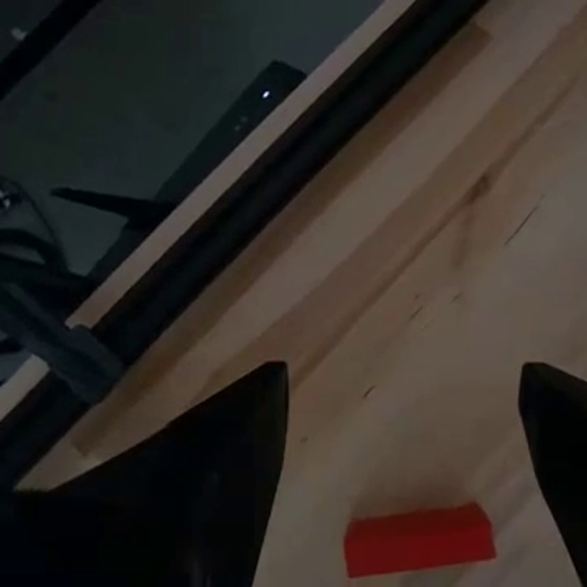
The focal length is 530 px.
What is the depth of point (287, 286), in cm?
26.3
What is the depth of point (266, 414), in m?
0.09
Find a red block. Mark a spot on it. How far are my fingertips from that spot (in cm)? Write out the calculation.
Where the fingertips would meet: pixel (411, 390), depth ~ 11.0 cm
Red block: pixel (416, 538), depth ~ 21.5 cm
Ahead = object depth - fingertip depth = 21.5 - 11.0 = 10.5 cm
Right of the fingertips ~ 1.2 cm
Down from the fingertips ~ 7.9 cm
Total distance = sqrt(ahead**2 + right**2 + down**2) = sqrt(10.5**2 + 1.2**2 + 7.9**2) = 13.2 cm
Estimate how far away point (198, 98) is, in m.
1.16
